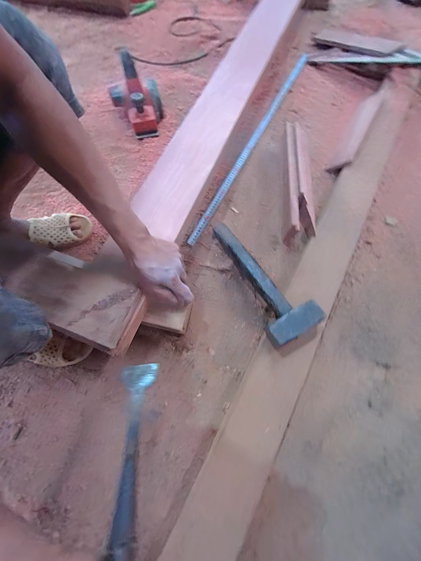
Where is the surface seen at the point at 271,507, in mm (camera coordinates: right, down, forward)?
(114, 423, 393)

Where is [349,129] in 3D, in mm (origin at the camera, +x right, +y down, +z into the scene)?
(446, -487, 681)

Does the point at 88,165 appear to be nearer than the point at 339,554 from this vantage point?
Yes

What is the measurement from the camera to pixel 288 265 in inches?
21.73

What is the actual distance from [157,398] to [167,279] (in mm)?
261

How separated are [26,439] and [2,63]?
0.590 meters

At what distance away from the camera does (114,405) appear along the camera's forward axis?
440mm

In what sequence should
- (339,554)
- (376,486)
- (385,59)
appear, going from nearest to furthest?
(339,554) < (376,486) < (385,59)

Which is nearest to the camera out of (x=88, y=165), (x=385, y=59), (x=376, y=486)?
(x=88, y=165)

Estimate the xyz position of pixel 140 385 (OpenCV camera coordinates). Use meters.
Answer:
(-0.104, 0.154, 0.311)

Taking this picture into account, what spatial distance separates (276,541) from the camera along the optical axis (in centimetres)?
38.0

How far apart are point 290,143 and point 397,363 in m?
0.620

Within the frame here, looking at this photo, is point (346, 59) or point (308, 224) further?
point (346, 59)

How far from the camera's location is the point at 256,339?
0.489m

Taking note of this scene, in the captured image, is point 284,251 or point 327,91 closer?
point 284,251

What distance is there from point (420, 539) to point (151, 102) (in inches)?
47.10

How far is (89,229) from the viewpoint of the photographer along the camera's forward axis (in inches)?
21.77

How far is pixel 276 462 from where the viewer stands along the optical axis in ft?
1.344

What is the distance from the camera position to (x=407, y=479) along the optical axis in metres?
0.413

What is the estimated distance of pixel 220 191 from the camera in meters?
0.628

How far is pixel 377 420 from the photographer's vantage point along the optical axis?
0.443m

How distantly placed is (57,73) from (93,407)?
0.588m

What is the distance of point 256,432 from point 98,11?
180.0cm
